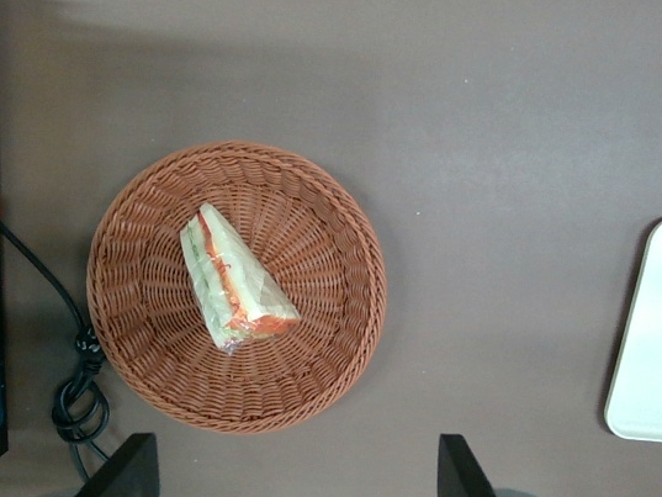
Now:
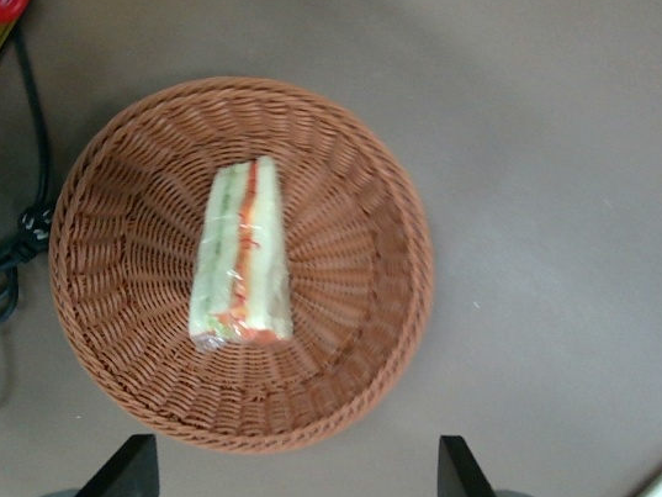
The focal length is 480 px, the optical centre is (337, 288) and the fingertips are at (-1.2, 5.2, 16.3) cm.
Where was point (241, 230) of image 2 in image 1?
[213, 262]
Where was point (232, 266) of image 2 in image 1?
[220, 288]
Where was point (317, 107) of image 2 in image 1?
[214, 151]
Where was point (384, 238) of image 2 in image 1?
[318, 208]
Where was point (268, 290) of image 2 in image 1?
[251, 290]
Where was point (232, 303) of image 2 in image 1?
[233, 311]
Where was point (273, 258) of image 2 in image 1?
[245, 267]
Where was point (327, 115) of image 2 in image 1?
[224, 151]
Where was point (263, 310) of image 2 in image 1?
[254, 303]
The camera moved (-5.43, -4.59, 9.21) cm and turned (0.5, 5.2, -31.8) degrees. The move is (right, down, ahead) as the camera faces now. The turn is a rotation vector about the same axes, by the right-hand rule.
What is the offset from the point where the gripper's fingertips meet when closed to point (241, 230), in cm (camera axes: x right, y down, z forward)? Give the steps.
Match in image 1: (213, 262)
Lens distortion: small
With the camera's turn undone = (213, 262) rotated by (-0.5, -5.2, 31.8) degrees = (200, 190)
Disparity in x = 200 − 241 = -41 px
Pixels from centre = 200 − 337 = -137 px
Depth = (focal length × move right − pixels from centre × move ahead) ÷ disparity = (480 × (-5.43) − (-137) × 9.21) ÷ (-41) = (-2606.4 − (-1261.77)) ÷ (-41) = -1344.63 ÷ (-41) = 32.8 cm
Right of the camera = (x − centre x) × depth ÷ focal length = (241 − 337) × 32.8 ÷ 480 = -6.6 cm
Down from the camera = (y − centre y) × depth ÷ focal length = (230 − 288) × 32.8 ÷ 480 = -4.0 cm
Offset = (right, down, depth) − fingertips = (-6.6, -4.0, 32.8) − (-1.2, 5.2, 16.3) = (-5.4, -9.2, 16.5) cm
If I closed now, would that point be between the fingertips? no
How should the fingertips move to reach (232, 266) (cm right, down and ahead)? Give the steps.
Match in image 1: (220, 288)
Lens distortion: small
With the camera's turn undone = (220, 288) rotated by (-0.5, -5.2, 31.8) degrees = (192, 217)
Disparity in y = 217 − 266 = -49 px
Pixels from centre = 217 − 288 = -71 px
Depth = (focal length × move down − pixels from centre × move ahead) ÷ disparity = (480 × (-4.59) − (-71) × 9.21) ÷ (-49) = (-2203.2 − (-653.91)) ÷ (-49) = -1549.29 ÷ (-49) = 31.6 cm
Right of the camera = (x − centre x) × depth ÷ focal length = (232 − 337) × 31.6 ÷ 480 = -6.9 cm
Down from the camera = (y − centre y) × depth ÷ focal length = (266 − 288) × 31.6 ÷ 480 = -1.4 cm
Offset = (right, down, depth) − fingertips = (-6.9, -1.4, 31.6) − (-1.2, 5.2, 16.3) = (-5.7, -6.6, 15.3) cm
If I closed now, would that point be between the fingertips? no
